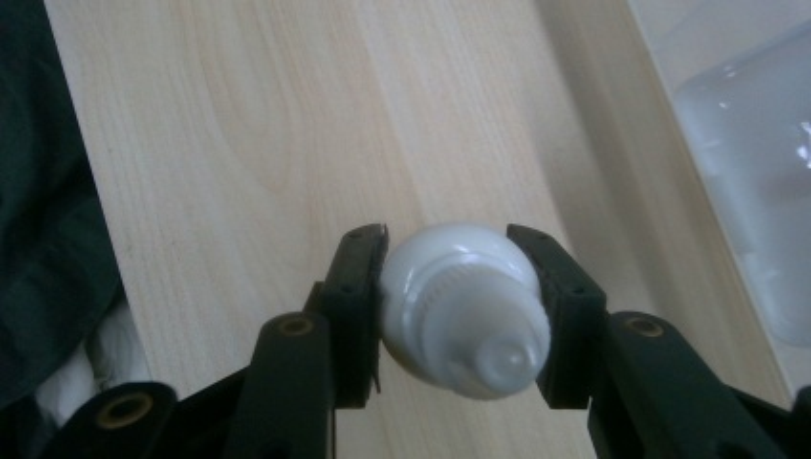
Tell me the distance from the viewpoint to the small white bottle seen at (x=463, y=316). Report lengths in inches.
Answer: 2.7 inches
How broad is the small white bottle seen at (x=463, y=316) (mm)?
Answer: 30 millimeters
